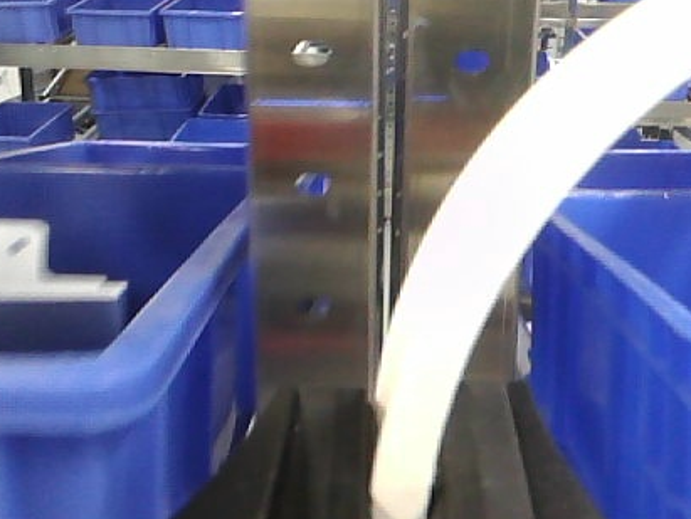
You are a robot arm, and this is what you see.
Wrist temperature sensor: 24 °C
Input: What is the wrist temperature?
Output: 24 °C
Input: Nearer to camera: the spot at pixel (121,343), or the PVC pipe at (540,158)?
Output: the PVC pipe at (540,158)
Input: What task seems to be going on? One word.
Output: Sorting
Input: I'd like to know the distance between the spot at pixel (565,106) and the spot at pixel (69,200).
Output: 68.5 cm
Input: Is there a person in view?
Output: No, there is no person in view.
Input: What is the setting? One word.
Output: Warehouse
